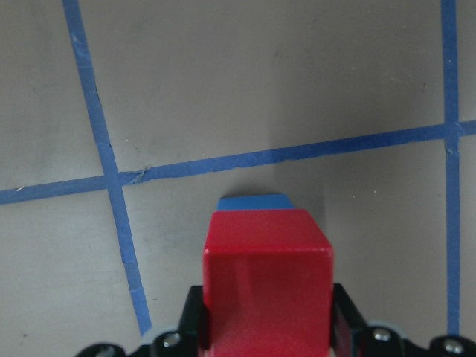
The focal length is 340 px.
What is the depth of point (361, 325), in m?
0.118
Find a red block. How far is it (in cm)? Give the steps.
Position in the image: (268, 258)
Endpoints: (204, 282), (332, 282)
Span in the image = 332 − 204 = 128 px
True span ≈ 4.9 cm
Distance from the camera = focal length × true span ÷ span in the image = 340 × 4.9 ÷ 128 = 13.0 cm
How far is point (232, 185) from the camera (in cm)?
24.1
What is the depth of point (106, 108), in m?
0.229
